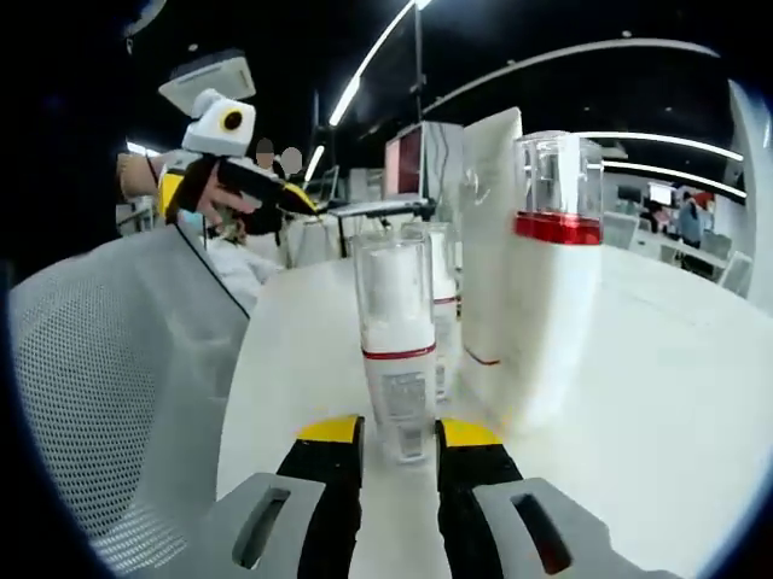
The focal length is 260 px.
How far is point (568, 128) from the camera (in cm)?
328.9
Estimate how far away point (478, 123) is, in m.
0.120
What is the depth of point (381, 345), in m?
0.088
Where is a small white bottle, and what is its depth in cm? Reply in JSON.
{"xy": [390, 259], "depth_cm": 7.7}
